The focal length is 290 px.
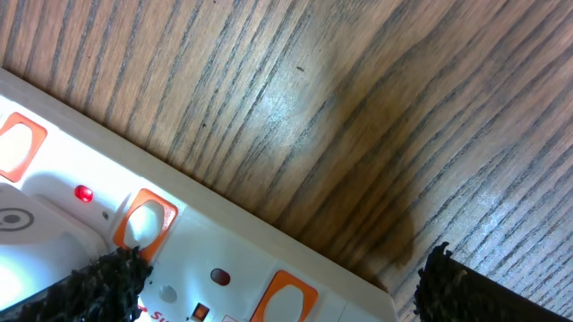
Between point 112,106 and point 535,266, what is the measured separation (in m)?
0.17

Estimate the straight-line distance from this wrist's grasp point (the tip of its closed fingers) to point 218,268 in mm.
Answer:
22

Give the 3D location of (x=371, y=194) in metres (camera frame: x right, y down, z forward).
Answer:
(0.032, 0.013, 0.106)

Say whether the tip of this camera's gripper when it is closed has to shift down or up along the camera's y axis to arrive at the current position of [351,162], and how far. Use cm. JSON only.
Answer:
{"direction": "up", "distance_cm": 3.4}

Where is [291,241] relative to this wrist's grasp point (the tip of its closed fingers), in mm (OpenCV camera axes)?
(3, -4, 15)

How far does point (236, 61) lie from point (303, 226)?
0.219 ft

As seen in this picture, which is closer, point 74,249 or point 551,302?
point 74,249

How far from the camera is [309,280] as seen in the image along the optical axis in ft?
0.32

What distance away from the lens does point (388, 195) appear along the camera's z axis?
0.344ft

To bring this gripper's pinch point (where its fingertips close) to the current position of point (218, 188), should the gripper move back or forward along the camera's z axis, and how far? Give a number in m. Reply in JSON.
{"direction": "forward", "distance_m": 0.022}

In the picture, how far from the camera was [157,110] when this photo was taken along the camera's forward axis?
0.11 meters

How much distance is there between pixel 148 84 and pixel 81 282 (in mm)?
73

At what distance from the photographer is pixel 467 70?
0.09 meters

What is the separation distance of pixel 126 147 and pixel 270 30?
0.231 ft

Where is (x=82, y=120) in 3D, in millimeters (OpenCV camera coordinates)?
(-80, -16, 114)

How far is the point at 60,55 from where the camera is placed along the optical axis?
116 mm

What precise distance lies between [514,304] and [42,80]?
174 millimetres

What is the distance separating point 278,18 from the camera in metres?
0.10

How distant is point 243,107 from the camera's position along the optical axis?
10.7 cm

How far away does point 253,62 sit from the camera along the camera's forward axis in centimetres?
10.2

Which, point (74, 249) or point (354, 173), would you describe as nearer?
point (74, 249)

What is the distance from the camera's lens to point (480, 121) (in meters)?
0.09

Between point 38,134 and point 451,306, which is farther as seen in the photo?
point 38,134

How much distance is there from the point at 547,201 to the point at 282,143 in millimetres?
91

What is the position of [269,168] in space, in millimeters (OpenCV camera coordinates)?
(-6, 3, 110)
